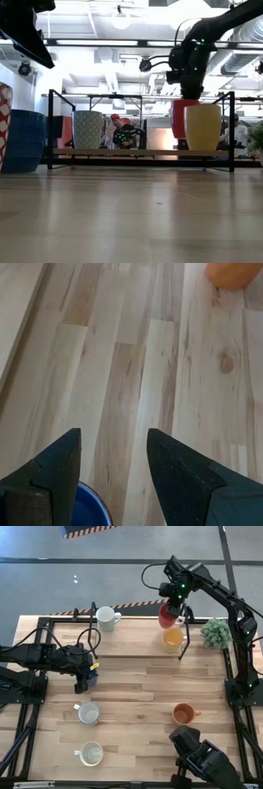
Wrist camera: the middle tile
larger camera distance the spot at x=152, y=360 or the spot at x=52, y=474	the spot at x=152, y=360
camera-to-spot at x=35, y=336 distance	33.7 cm
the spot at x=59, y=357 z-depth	32.7 cm
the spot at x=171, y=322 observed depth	37.1 cm
